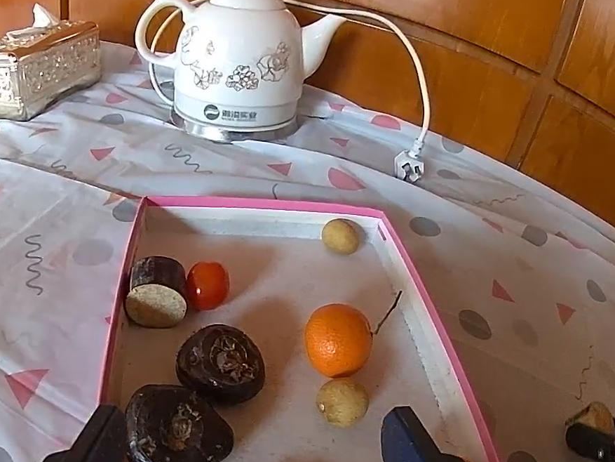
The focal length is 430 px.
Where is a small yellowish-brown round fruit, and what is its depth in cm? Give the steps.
Location: (343, 401)
Edge pixels: (324, 419), (360, 384)
Size in pixels = sqrt((360 - 324)^2 + (419 - 384)^2) = 50 px
Actual size: about 2.4 cm
Depth = focal length * actual size / size in pixels = 430 * 2.4 / 50 = 20.6 cm
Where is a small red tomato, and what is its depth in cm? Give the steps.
Location: (208, 286)
Edge pixels: (208, 260), (208, 310)
Size in pixels = 310 - 260 = 50 px
Actual size: about 2.9 cm
Depth = focal length * actual size / size in pixels = 430 * 2.9 / 50 = 24.9 cm
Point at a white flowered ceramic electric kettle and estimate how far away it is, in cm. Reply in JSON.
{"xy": [240, 59], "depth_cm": 38.3}
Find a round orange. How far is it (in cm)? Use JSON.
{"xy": [338, 340], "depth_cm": 21.5}
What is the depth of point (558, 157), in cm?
43.3
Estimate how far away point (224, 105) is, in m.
0.418
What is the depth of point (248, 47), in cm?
37.8
